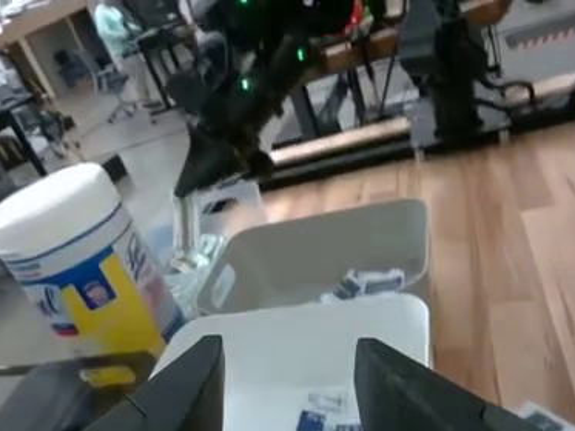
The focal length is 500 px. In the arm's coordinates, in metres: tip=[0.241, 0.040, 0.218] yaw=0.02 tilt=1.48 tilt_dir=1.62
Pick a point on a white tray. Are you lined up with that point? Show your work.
White tray: at (262, 333)
Spot straight below the gripper: below the picture
Gap right in the picture ≈ -0.046 m
Gap up in the picture ≈ 0.240 m
Picture right, in the arm's axes = (cos(yaw), sin(yaw)) = (cos(0.02), sin(0.02)) = (1.000, 0.020)
Picture up, in the arm's axes = (-sin(yaw), cos(yaw)) = (-0.020, 1.000)
Move = gap right × picture right + gap up × picture up = -0.046 × (1.000, 0.020) + 0.240 × (-0.020, 1.000) = (-0.051, 0.239) m
Goal = tip + move = (0.241, 0.040) + (-0.051, 0.239) = (0.190, 0.279) m
Length of the move = √((-0.051)² + 0.239²) = 0.244 m
Lined up (within 0.02 m)? 0.244 ≥ 0.02, so no
